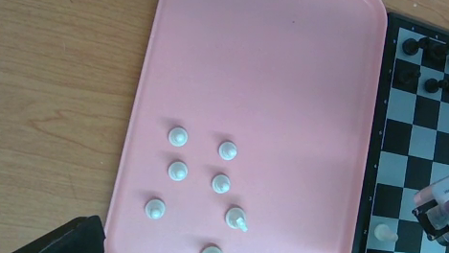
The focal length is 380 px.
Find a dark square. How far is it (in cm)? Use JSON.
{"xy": [396, 140], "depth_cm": 37.6}
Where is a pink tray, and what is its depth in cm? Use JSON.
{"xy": [264, 52], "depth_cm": 34.8}
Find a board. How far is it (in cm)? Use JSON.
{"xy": [426, 138], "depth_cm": 38.7}
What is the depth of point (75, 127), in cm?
29.6
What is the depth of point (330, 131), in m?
0.365
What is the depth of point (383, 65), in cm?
37.9
